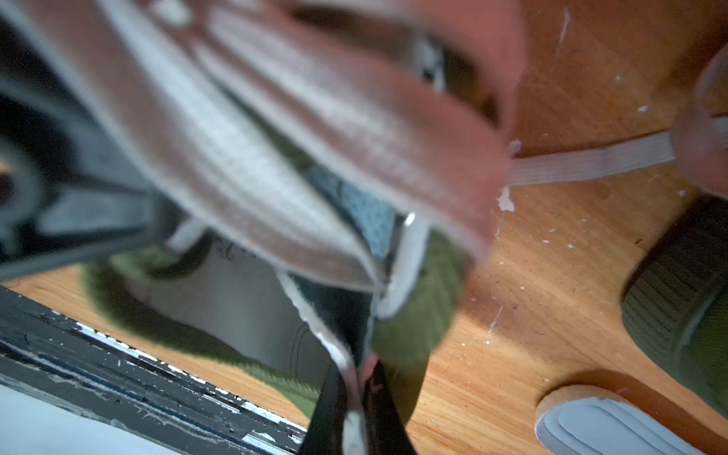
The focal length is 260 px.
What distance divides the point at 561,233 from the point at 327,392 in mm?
131

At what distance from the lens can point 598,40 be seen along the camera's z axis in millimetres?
96

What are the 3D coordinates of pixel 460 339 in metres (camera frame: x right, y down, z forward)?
(0.067, 0.070, 0.164)

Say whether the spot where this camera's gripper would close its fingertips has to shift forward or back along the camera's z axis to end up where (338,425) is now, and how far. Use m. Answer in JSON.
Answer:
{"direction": "back", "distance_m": 0.030}

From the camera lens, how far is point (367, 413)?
0.07 metres

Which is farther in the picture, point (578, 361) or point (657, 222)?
point (578, 361)

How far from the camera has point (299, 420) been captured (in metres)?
0.22

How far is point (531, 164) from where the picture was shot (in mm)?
117

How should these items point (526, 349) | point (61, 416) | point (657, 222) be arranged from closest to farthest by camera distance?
point (657, 222) < point (526, 349) < point (61, 416)

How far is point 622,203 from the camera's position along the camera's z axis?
120mm

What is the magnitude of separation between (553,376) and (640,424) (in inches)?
2.41

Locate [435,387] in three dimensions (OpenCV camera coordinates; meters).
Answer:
(0.057, 0.112, 0.185)

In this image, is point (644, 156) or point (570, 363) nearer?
point (644, 156)

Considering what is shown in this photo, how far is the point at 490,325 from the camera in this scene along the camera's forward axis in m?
0.16

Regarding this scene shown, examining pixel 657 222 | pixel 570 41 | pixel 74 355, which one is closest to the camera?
pixel 570 41

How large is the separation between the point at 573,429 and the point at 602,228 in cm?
14.4

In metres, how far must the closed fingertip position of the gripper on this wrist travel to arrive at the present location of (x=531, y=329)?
0.12

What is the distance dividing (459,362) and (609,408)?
97 millimetres

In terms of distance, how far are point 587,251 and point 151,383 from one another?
1.091 feet

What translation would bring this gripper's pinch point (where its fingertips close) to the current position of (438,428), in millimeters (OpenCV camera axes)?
(66, 104, 110)

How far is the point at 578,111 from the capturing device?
0.349 feet

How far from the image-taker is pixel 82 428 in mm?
266

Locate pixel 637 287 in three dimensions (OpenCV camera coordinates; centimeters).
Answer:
(14.0, 3.1, 12.7)

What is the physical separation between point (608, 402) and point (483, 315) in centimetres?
9.9

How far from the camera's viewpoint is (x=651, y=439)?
0.565 feet

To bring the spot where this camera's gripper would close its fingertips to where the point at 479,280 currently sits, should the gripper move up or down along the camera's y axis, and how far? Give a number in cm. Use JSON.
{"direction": "up", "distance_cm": 2.0}

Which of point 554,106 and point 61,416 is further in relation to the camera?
point 61,416
